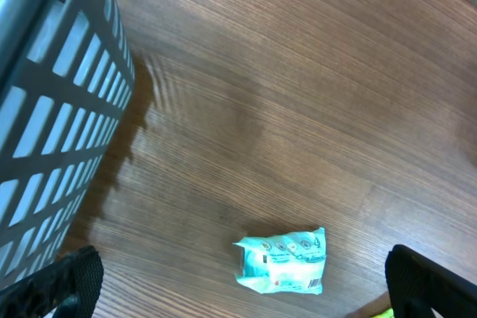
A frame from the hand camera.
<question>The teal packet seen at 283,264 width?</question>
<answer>About 6.0 cm, judging by the image.</answer>
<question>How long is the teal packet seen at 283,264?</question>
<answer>Probably 9.6 cm.</answer>
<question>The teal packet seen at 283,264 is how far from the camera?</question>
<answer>Around 31.2 cm.</answer>
